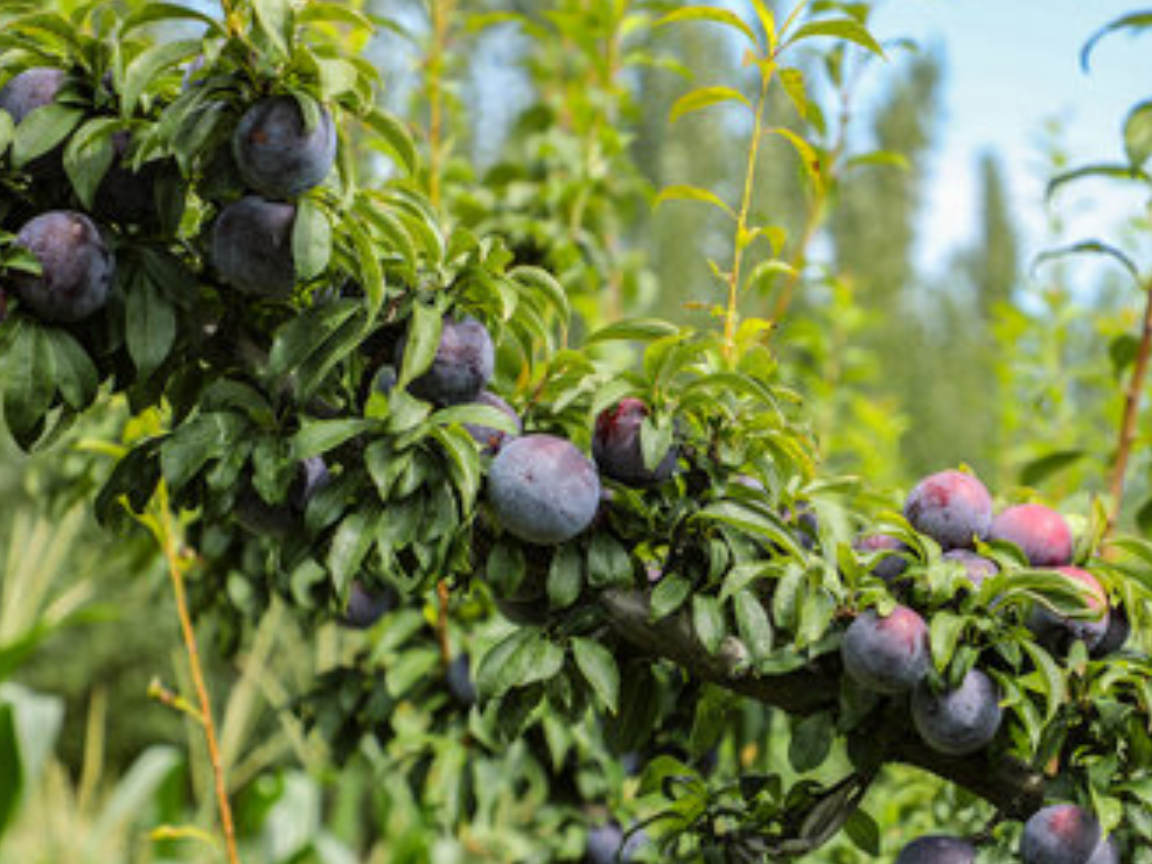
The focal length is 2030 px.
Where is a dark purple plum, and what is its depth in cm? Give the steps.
Position in the image: (544, 487)
Edge pixels: (495, 452), (590, 522)
Size in the image = sqrt((590 - 495)^2 + (522 - 452)^2) = 118 px
Actual size ≈ 4.5 cm
Depth = focal length * actual size / size in the image = 2030 * 4.5 / 118 = 77.4 cm
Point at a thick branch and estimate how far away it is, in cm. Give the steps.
Position in the image: (814, 701)
Edge pixels: (600, 606), (1041, 802)
Size in the image = sqrt((1041 - 600)^2 + (802 - 606)^2) = 483 px
Actual size ≈ 19.6 cm
Depth = focal length * actual size / size in the image = 2030 * 19.6 / 483 = 82.4 cm
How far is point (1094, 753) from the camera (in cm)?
82.0
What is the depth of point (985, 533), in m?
0.86
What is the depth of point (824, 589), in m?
0.78
